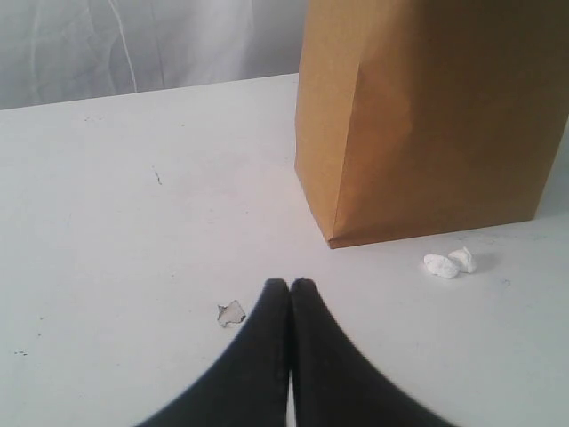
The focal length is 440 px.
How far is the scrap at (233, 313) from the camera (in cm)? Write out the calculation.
True span ≈ 2.0 cm
Edge pixels: (217, 319), (242, 310)
Span in the image = √((242 - 217)² + (319 - 310)²) = 27 px
Distance from the camera = focal length × true span / span in the image = 440 × 2.0 / 27 = 32.6 cm
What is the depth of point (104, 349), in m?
0.304
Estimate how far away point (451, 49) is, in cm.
29.3
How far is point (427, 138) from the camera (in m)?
0.335
